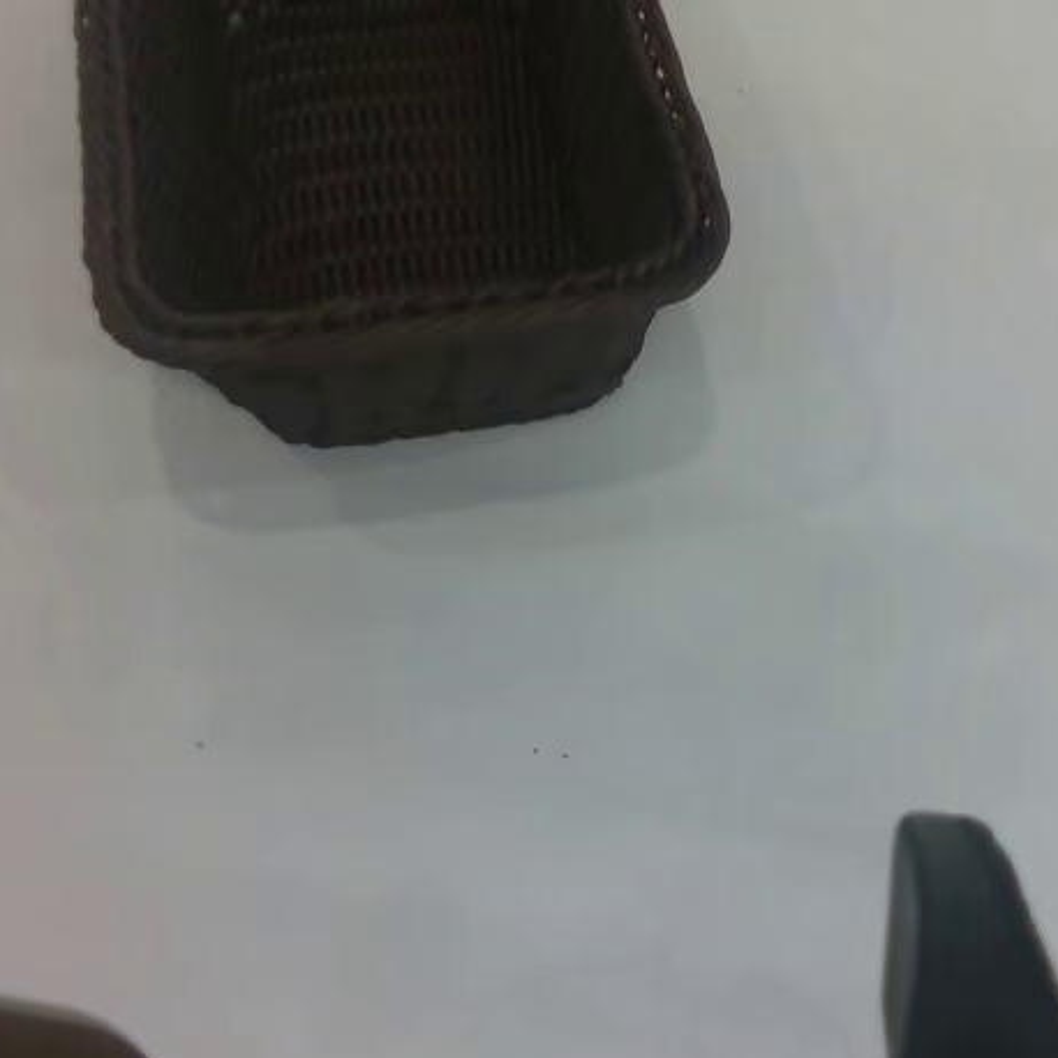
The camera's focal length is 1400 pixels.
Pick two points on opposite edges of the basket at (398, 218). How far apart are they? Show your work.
Real size ≈ 19.5 cm
Edge pixels: (86, 222), (728, 222)
Size in pixels = 728 - 86 = 642 px
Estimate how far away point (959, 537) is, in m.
0.52
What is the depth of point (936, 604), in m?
0.50
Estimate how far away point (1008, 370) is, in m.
0.56
